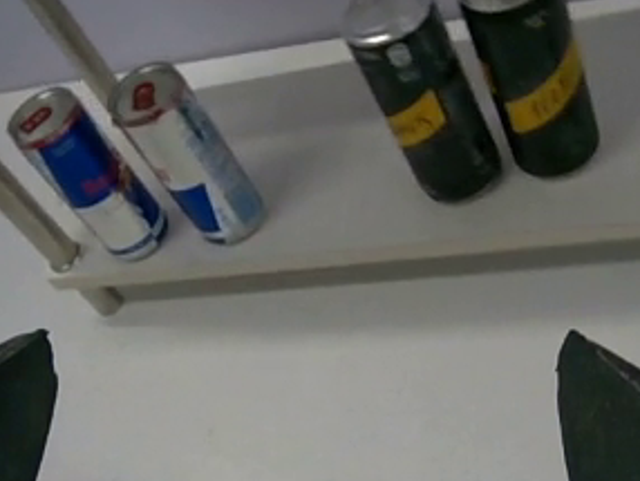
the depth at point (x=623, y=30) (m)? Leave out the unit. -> 0.62
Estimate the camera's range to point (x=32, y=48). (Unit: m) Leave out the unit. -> 0.97
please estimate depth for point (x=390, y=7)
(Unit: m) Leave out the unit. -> 0.49
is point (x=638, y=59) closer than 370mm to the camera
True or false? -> false
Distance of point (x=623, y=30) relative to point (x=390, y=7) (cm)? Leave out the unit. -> 22
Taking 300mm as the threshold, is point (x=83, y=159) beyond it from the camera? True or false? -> true
